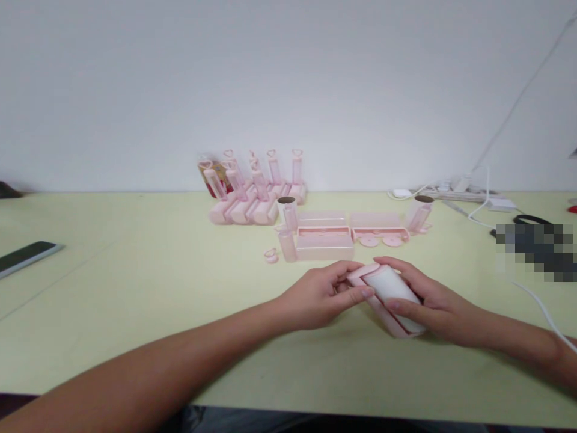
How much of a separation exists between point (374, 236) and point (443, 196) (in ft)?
1.074

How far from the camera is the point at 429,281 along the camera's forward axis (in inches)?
8.24

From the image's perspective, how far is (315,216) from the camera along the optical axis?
47.0 cm

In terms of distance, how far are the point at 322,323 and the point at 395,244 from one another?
0.269 m

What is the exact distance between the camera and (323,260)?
0.381 meters

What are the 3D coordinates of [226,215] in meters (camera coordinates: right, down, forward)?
(-0.151, -0.002, 0.514)

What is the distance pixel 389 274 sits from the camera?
0.748ft

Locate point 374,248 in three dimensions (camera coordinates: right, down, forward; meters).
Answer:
(0.180, 0.089, 0.387)

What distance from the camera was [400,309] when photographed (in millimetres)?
201

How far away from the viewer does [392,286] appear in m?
0.225

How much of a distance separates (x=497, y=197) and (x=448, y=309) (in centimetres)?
56.5

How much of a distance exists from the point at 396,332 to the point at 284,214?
0.315 metres

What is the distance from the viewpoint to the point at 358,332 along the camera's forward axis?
0.256 metres

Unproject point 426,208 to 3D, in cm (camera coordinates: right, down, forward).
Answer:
(27.9, -2.1, 36.2)

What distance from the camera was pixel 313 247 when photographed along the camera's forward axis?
38.2cm

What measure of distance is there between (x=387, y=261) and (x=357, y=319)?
0.127 m

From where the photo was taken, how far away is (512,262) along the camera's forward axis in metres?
0.323

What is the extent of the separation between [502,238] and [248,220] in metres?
0.555

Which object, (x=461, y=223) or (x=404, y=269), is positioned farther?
(x=461, y=223)
